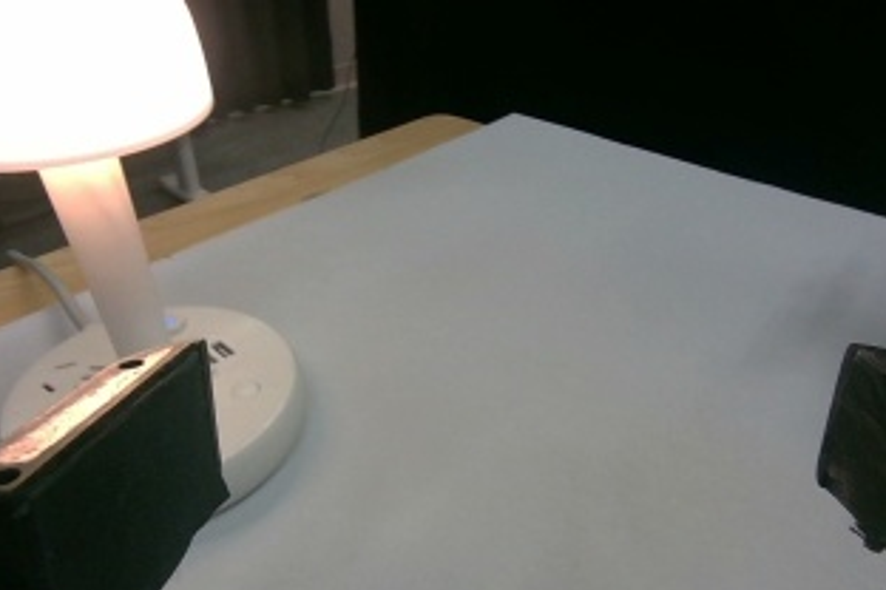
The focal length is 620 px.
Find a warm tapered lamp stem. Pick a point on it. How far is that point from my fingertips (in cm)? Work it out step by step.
Where the fingertips would meet: pixel (512, 381), depth: about 11.4 cm
Warm tapered lamp stem: pixel (86, 185), depth: about 19.4 cm
Forward = object depth - fingertip depth = 19.4 - 11.4 = 8.0 cm
Right of the fingertips: about -12.8 cm
Down from the fingertips: about -5.7 cm
Total distance = sqrt(forward^2 + right^2 + down^2) = sqrt(8.0^2 + (-12.8)^2 + (-5.7)^2) = 16.1 cm
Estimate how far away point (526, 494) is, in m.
0.261
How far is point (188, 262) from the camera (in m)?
0.388
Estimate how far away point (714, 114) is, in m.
0.716
